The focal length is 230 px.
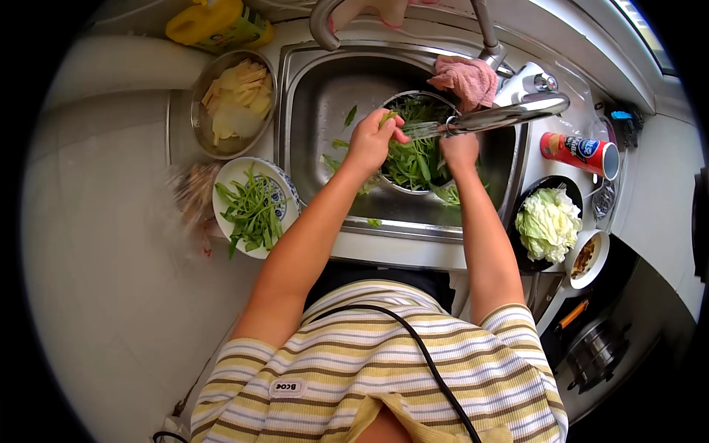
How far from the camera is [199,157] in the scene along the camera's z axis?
438mm

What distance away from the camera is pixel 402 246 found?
525 mm

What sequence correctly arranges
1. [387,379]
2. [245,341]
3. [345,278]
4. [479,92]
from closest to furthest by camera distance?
[387,379], [245,341], [479,92], [345,278]

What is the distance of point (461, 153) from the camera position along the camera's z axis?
39.0cm

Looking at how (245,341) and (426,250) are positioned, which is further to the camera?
(426,250)

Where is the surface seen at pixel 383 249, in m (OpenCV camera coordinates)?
(0.042, 0.057, 0.530)

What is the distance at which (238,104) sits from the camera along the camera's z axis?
15.01 inches

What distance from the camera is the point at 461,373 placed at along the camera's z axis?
0.571 ft

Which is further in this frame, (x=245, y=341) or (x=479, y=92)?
(x=479, y=92)

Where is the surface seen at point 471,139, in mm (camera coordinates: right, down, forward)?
(212, -172, 391)

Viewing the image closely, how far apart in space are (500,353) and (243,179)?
1.897 feet

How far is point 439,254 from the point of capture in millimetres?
523

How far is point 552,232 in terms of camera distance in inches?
14.43

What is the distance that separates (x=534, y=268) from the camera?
19.36 inches

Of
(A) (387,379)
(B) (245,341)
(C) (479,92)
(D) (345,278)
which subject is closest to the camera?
(A) (387,379)

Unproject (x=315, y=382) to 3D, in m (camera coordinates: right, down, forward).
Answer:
(-0.046, 0.146, 0.171)

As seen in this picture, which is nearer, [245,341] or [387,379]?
[387,379]

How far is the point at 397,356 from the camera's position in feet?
0.660

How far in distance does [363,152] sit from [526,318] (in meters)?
0.316

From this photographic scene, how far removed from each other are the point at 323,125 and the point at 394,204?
0.989 ft

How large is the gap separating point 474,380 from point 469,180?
12.77 inches

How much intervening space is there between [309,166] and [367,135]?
0.344m

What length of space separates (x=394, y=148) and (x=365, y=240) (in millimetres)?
226
